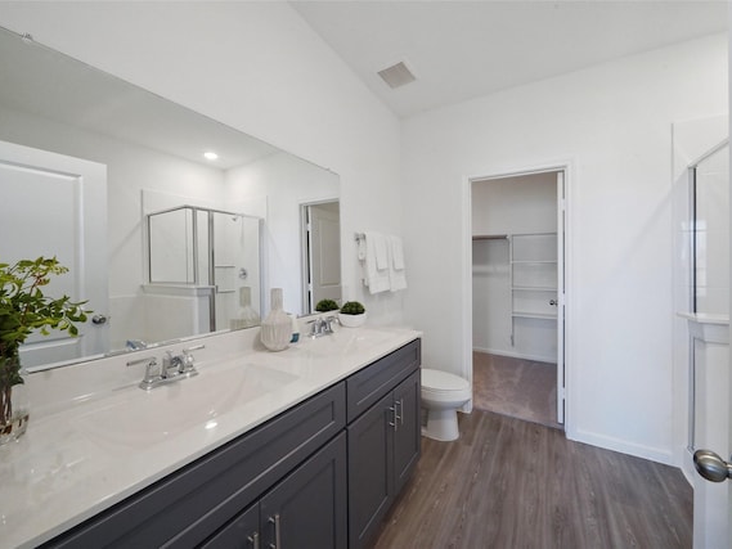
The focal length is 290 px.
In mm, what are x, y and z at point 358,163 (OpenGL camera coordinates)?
(-47, 824, -2177)

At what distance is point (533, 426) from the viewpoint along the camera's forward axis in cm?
222

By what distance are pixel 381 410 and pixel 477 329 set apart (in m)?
3.13

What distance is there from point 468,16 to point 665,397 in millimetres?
2633

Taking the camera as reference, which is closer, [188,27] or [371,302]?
[188,27]

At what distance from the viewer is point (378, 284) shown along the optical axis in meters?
2.23

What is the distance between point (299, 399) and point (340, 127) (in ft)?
5.82

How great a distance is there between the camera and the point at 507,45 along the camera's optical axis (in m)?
1.83

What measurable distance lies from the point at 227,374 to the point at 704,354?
2.17m

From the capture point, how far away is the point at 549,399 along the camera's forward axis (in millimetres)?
2636

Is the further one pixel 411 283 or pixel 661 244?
pixel 411 283

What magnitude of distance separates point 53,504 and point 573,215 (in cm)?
263

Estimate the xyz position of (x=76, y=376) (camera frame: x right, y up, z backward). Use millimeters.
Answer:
(-849, -300, -906)

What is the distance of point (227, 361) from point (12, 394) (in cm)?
59

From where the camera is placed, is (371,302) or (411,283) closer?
(371,302)

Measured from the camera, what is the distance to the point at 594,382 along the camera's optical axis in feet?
6.53

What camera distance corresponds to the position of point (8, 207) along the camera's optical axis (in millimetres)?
819

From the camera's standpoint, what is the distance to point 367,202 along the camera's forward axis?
2.26 metres

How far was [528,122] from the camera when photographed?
219 centimetres

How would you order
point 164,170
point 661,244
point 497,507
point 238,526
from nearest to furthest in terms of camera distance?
point 238,526, point 164,170, point 497,507, point 661,244

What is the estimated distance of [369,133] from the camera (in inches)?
91.2

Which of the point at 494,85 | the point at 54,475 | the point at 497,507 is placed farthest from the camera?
the point at 494,85

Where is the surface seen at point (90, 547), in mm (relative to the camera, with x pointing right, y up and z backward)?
(-451, -449, -504)
